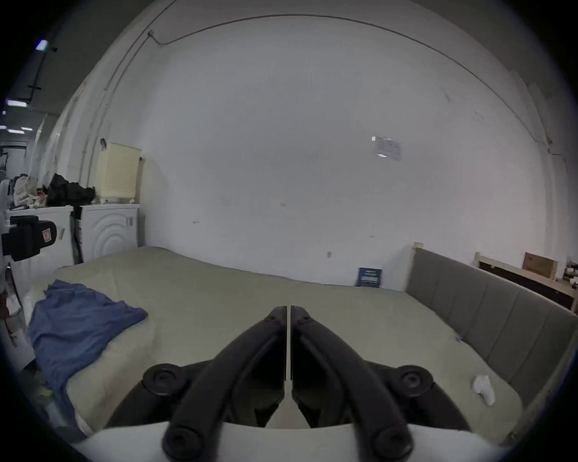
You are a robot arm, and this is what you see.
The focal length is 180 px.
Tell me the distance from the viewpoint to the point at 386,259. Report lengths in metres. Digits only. 1.095
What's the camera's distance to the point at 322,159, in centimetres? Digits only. 108.4
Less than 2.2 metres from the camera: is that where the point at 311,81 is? Yes.
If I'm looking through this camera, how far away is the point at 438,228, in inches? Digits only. 40.4
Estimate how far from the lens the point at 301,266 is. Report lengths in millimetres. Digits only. 1157
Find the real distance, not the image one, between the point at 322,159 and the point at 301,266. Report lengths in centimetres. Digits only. 72.0
